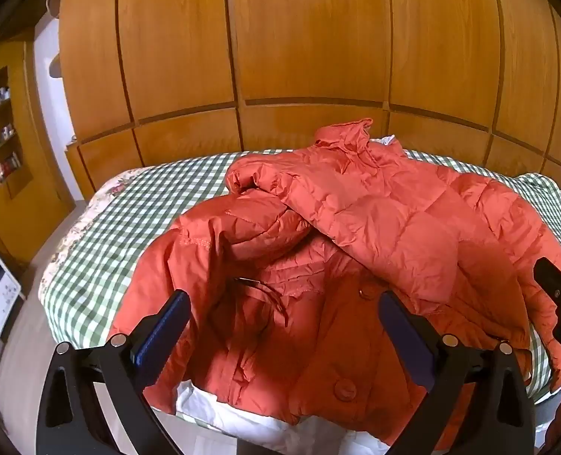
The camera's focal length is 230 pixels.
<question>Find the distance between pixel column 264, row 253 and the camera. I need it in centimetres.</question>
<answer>Approx. 24.0 cm</answer>
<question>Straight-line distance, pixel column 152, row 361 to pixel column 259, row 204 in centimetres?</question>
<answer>Approx. 19.1 cm</answer>
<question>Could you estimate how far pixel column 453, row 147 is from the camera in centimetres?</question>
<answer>Approx. 51.6 cm</answer>
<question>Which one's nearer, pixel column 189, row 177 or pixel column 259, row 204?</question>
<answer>Pixel column 259, row 204</answer>
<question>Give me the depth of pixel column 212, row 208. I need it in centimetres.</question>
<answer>Approx. 21.7 cm</answer>
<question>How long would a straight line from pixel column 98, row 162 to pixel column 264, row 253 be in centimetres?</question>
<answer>Approx. 81.9 cm</answer>
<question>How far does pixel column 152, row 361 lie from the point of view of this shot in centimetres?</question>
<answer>Approx. 6.3 cm</answer>
